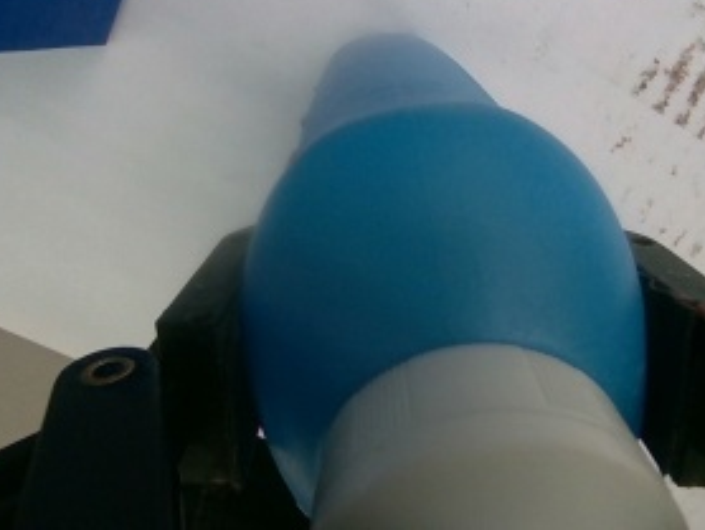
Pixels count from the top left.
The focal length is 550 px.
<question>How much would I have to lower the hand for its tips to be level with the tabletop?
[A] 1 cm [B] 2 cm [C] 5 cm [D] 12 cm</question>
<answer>[D] 12 cm</answer>
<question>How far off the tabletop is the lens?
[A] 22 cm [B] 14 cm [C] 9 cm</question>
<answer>[A] 22 cm</answer>
